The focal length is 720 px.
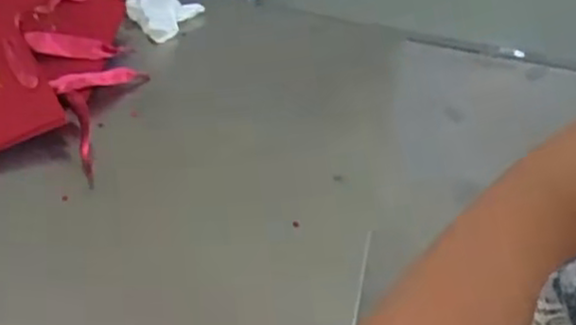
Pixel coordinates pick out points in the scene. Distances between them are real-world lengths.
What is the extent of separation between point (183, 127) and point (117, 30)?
15.4 centimetres

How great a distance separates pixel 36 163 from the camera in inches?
23.63

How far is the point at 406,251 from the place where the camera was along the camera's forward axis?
75.0 centimetres

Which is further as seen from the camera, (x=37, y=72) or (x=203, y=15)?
(x=203, y=15)

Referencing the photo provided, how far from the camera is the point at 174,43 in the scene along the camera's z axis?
2.414ft

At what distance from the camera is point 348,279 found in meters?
0.750

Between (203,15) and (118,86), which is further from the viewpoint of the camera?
(203,15)

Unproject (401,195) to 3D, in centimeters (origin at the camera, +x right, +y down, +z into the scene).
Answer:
(11.0, 3.1, 74.5)

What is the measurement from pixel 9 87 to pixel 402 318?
1.371 ft

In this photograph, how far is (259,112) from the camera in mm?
668

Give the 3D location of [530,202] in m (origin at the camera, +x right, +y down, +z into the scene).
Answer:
(0.100, 0.016, 0.324)

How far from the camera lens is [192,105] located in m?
0.665

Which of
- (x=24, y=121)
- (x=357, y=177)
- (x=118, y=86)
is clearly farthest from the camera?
(x=357, y=177)

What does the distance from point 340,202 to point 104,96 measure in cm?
25.2

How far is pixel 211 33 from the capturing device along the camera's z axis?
0.777 meters

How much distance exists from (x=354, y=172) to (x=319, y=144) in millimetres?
49

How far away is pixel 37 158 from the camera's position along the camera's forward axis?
60.1cm

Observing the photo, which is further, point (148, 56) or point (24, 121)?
point (148, 56)

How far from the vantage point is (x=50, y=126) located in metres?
0.593

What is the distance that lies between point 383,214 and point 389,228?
0.051 feet

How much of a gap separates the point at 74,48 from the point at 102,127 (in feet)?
0.271

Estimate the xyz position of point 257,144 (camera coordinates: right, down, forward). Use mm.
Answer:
(-29, -17, 680)

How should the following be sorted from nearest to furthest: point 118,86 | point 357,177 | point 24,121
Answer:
point 24,121, point 118,86, point 357,177
